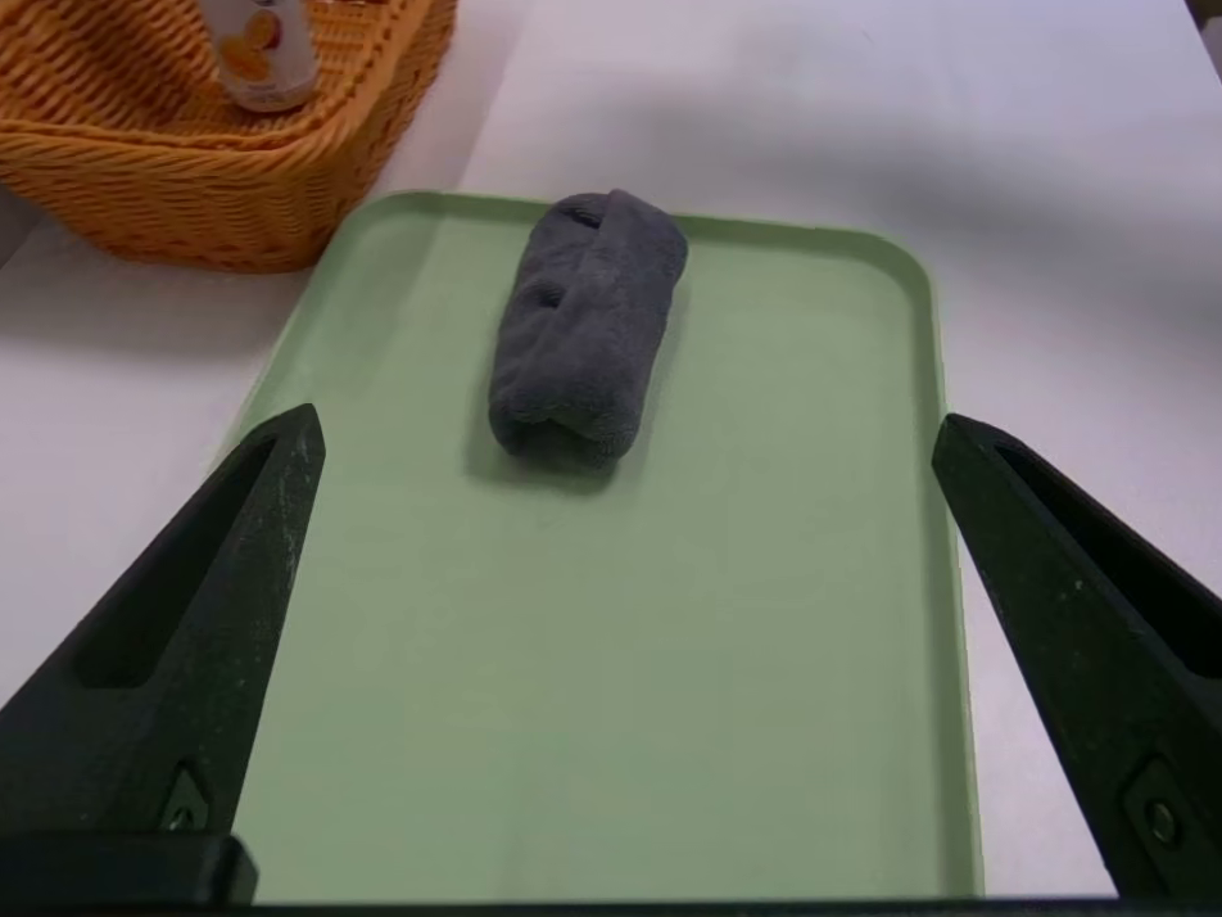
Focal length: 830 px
Prompt: If this image were split down the middle into two tiles, which tile would hold the basket seen at x=69, y=96, left or right?
A: right B: left
Response: B

Prompt: If a printed copy of the photo were rotated by 180 degrees twice, where would the basket seen at x=69, y=96 be, left or right?
A: right B: left
Response: B

